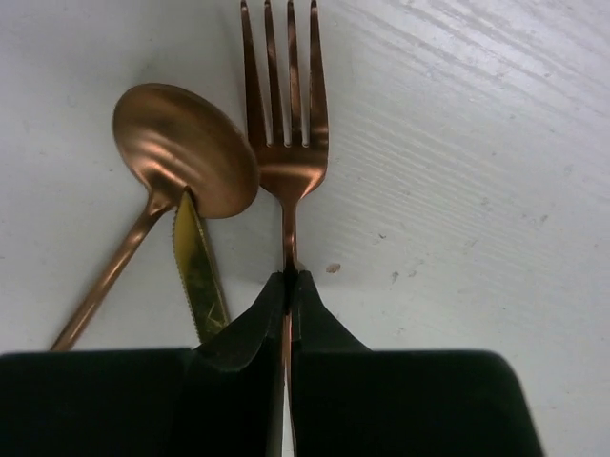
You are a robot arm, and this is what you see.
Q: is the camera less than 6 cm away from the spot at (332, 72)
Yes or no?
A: no
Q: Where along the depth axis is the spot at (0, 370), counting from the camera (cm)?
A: approximately 3.3 cm
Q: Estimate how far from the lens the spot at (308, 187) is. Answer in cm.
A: approximately 12.8 cm
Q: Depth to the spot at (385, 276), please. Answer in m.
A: approximately 0.148 m
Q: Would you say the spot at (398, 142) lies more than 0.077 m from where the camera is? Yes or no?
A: yes
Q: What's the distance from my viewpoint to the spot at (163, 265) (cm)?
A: approximately 14.9 cm
